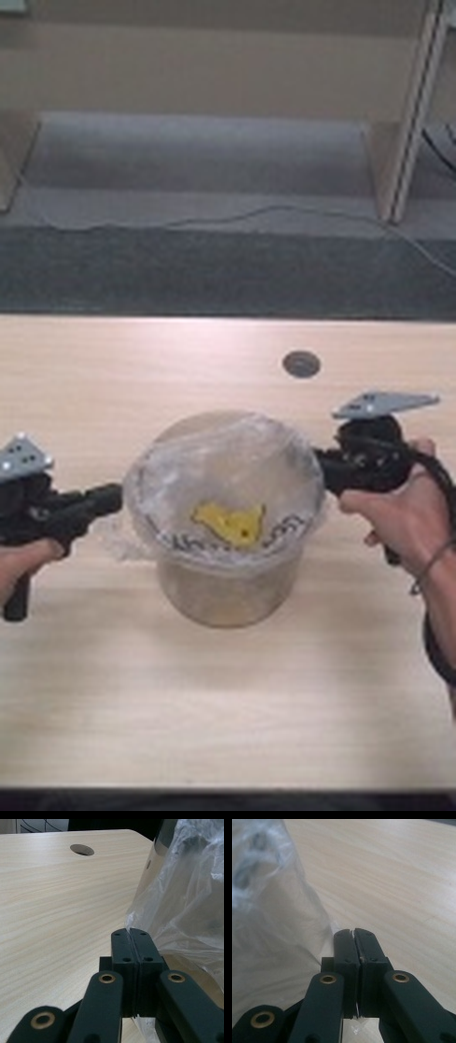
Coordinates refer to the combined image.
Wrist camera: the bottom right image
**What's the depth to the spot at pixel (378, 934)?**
~8.7in

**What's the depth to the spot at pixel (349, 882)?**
~10.8in

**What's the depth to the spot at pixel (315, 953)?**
~8.2in

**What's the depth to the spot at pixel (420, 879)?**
~10.4in

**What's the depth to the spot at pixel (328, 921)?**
~9.4in

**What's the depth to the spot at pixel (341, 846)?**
~13.0in

